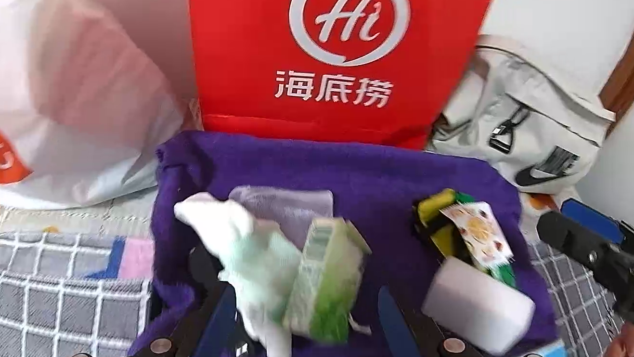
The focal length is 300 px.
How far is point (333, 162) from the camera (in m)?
0.267
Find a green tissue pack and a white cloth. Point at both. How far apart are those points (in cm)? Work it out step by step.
Green tissue pack: at (326, 285), depth ~ 16.8 cm
White cloth: at (259, 261), depth ~ 18.8 cm
Gap in the image plane ~ 4.3 cm
Depth gap = 18.8 - 16.8 = 2.0 cm
Distance = sqrt(gap in the image plane**2 + depth gap**2) = sqrt(4.3**2 + 2.0**2) = 4.7 cm
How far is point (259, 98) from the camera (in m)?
0.229
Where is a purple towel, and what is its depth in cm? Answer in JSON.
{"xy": [374, 183], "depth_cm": 28.1}
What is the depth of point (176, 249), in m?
0.195
